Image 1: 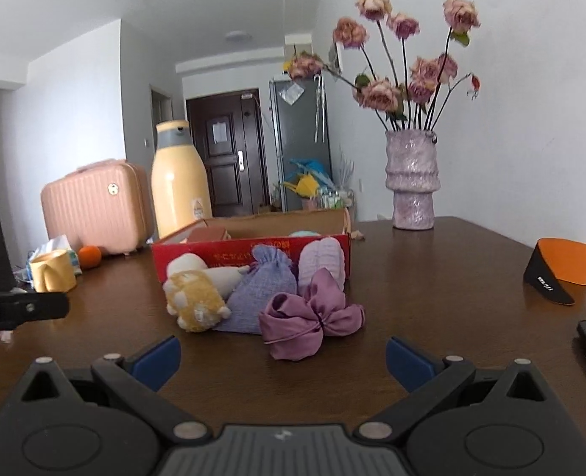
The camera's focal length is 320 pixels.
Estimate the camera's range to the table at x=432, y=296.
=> 15.1 inches.
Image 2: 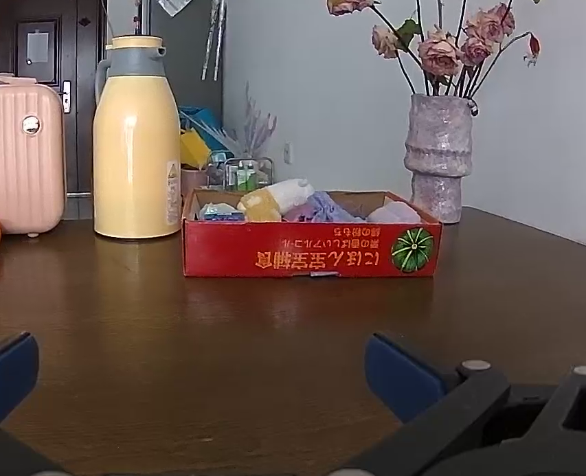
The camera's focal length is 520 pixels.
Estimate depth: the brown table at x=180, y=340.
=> 17.6 inches.
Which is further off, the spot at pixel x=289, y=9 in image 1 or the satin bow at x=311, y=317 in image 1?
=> The spot at pixel x=289, y=9 in image 1.
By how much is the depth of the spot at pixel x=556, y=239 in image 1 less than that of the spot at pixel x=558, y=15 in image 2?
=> 19.0 inches.
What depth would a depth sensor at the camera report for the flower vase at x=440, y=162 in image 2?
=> 36.6 inches.
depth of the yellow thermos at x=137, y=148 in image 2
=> 28.6 inches.
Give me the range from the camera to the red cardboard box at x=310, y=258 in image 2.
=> 24.7 inches.
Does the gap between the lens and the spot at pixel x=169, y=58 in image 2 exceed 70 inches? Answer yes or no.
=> Yes.
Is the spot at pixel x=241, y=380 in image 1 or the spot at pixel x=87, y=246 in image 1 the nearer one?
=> The spot at pixel x=241, y=380 in image 1.
